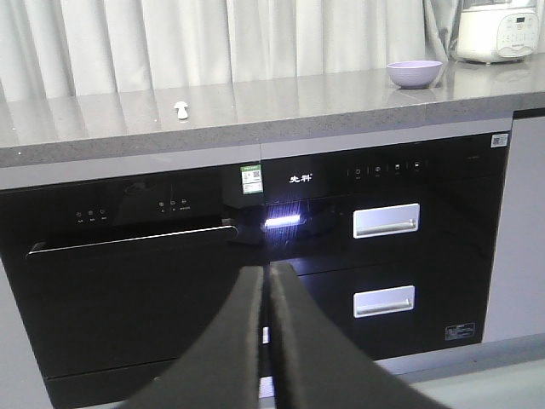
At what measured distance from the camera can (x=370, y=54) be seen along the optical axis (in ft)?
4.931

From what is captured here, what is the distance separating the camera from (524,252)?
1118 mm

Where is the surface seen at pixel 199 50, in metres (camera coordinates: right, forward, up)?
(-0.211, 1.426, 0.459)

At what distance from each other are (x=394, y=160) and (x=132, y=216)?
1.979 ft

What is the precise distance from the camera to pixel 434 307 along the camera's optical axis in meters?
1.152

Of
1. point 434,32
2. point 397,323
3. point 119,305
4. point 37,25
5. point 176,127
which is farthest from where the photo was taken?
point 434,32

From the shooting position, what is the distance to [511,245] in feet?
3.622

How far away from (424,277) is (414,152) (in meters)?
0.351

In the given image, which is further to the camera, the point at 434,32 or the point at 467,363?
the point at 434,32

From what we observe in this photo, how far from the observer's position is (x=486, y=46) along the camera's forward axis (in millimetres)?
1348

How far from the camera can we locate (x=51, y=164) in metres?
0.868

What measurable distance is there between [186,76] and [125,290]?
0.781 m

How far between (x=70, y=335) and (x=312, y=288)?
59.3cm

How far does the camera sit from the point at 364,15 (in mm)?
1450

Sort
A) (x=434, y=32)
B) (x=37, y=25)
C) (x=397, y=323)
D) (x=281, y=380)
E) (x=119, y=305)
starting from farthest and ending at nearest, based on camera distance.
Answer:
(x=434, y=32) > (x=37, y=25) > (x=397, y=323) > (x=119, y=305) > (x=281, y=380)

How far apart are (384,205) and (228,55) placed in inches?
30.45

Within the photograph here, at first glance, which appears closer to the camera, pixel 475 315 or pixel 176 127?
pixel 176 127

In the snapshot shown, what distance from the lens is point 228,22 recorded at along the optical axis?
140.4cm

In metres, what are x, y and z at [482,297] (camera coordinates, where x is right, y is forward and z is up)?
(0.594, 1.159, -0.297)

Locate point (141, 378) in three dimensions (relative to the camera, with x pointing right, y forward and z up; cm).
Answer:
(-30.9, 109.9, -48.9)

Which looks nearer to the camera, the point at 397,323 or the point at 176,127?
the point at 176,127

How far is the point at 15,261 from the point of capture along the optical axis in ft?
3.055

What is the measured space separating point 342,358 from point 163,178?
0.874m
